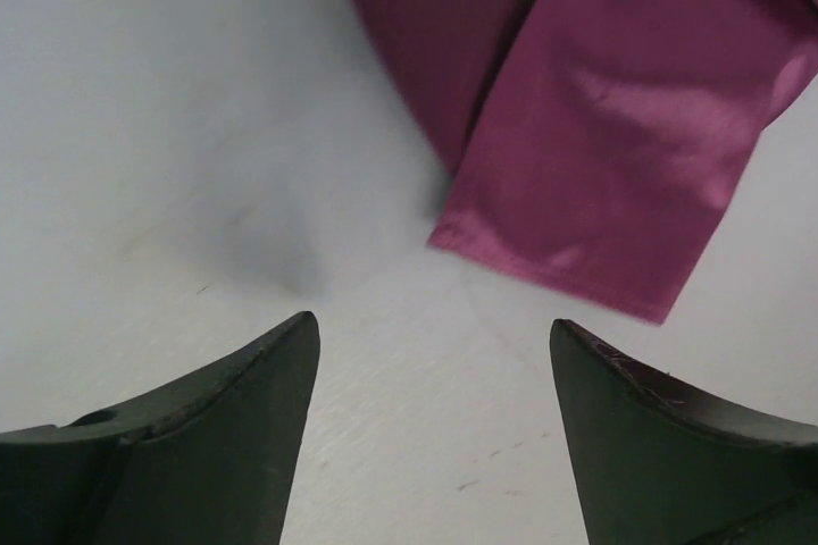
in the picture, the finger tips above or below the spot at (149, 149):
below
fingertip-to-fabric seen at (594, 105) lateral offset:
5.2 cm to the right
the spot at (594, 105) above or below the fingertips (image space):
above
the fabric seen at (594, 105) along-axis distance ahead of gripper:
5.8 cm
